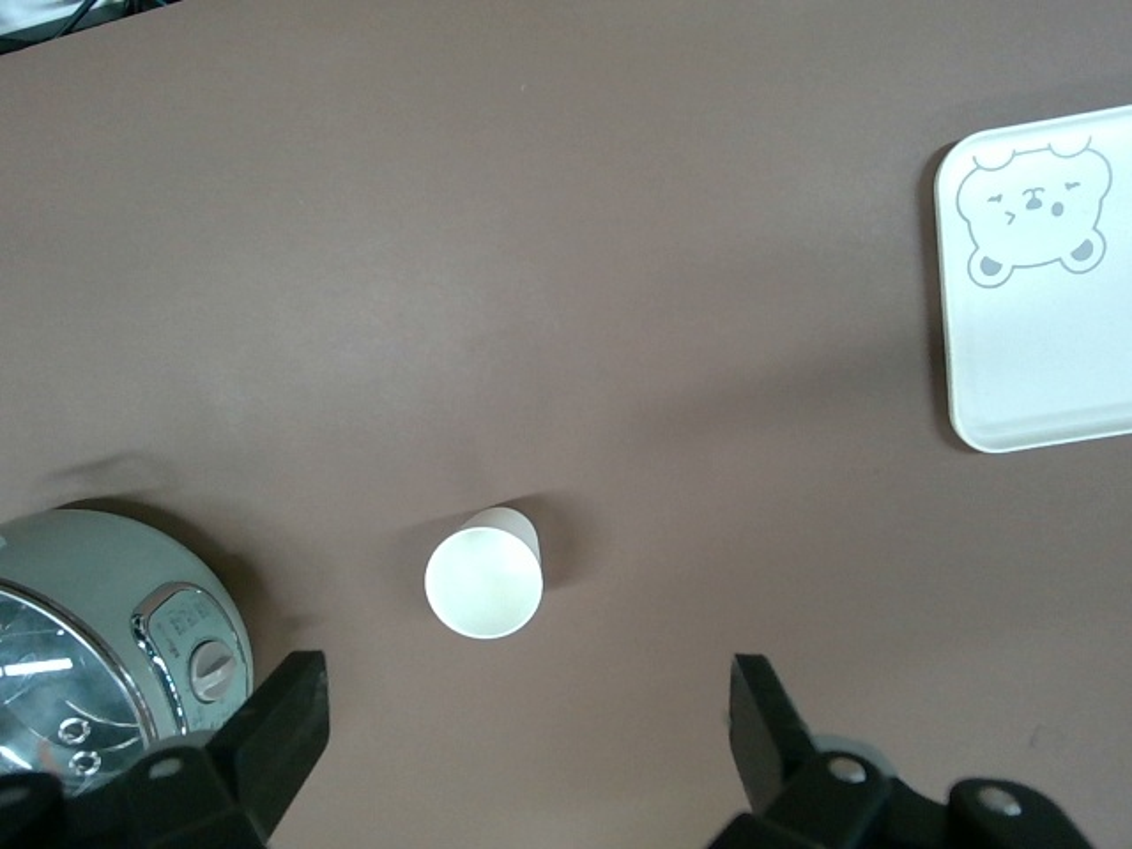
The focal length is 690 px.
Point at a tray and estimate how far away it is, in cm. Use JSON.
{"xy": [1032, 195], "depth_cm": 46.4}
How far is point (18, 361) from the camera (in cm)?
51.3
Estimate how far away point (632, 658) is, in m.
0.540
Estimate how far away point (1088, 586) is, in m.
0.516
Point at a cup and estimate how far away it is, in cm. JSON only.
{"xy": [485, 570], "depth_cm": 44.5}
